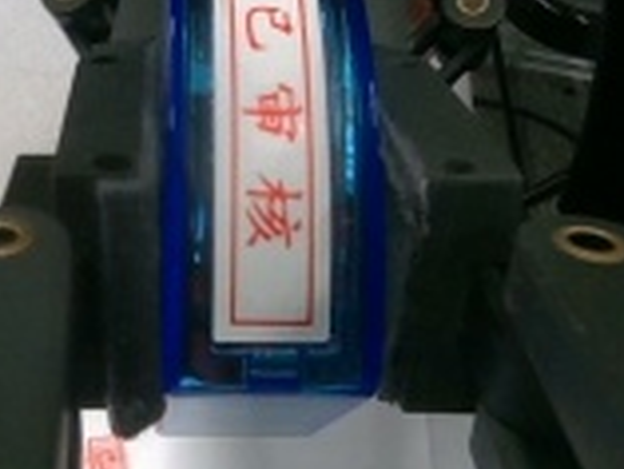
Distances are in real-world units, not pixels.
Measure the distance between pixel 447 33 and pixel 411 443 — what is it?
14.5 centimetres

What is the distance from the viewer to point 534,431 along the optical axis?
8.5cm

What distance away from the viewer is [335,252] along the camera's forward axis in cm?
10.4

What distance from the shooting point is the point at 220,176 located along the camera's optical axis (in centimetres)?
10.4

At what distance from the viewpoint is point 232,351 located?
0.102 metres

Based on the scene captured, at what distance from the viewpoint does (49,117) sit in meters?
0.305

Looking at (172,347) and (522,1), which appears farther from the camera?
(522,1)

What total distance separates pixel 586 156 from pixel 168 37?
412mm

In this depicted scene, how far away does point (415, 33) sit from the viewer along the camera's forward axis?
0.507 feet

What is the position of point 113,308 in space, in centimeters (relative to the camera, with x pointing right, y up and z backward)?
(-2.1, -0.8, -9.1)

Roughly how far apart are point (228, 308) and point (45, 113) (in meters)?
0.228

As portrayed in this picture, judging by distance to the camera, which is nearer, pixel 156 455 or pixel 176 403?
pixel 176 403

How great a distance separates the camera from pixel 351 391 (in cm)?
10.4

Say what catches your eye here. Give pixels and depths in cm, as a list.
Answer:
- blue stamp (272, 184): 10.4 cm

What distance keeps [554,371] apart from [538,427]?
0.034ft

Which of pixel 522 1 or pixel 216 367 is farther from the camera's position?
pixel 522 1

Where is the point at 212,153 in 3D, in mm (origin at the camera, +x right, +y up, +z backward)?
(-12, 10, -104)

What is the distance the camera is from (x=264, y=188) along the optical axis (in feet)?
0.341
